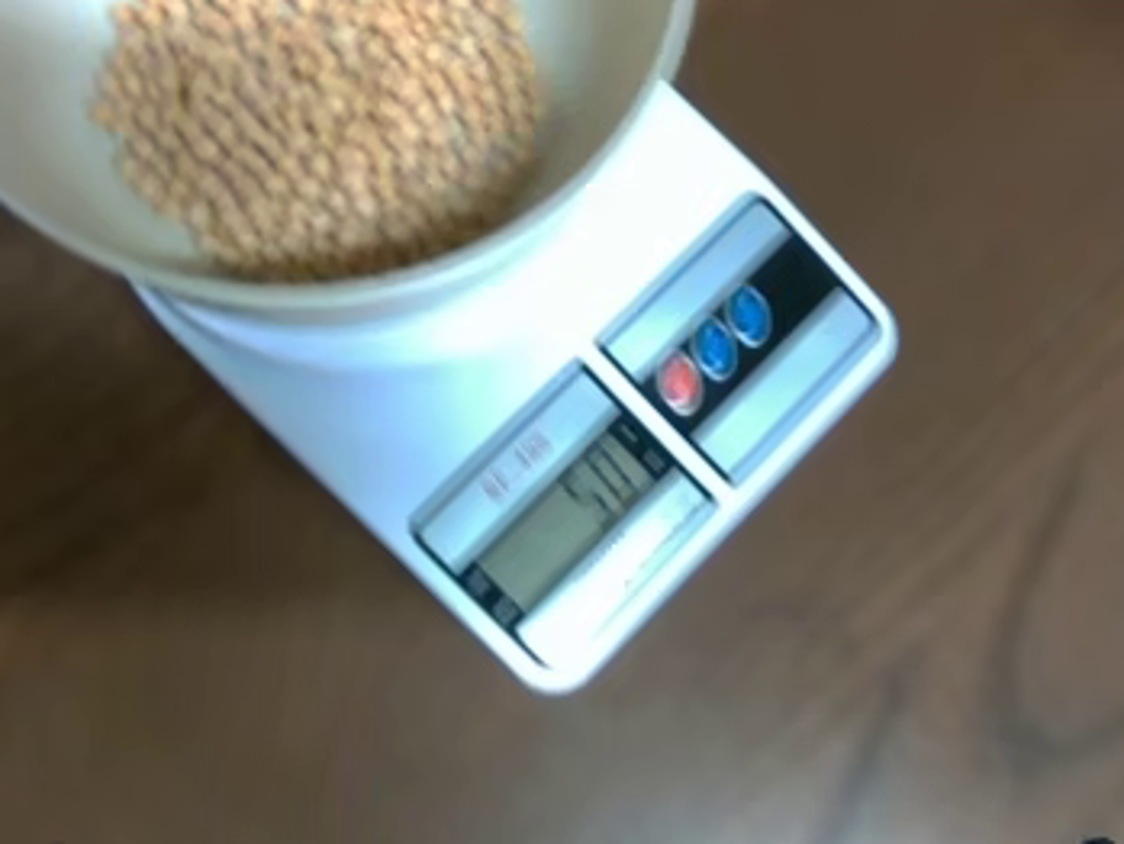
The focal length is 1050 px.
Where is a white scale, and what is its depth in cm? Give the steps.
Pixel: (619, 391)
Edges: (346, 502), (715, 133)
Apparent size = sqrt((715 - 346)^2 + (502 - 133)^2) = 522 px
True size: about 14.9 cm
Distance = focal length * true size / apparent size = 1050 * 14.9 / 522 = 30.0 cm
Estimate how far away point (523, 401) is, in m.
0.286
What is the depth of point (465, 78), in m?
0.275
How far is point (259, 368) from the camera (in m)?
0.278
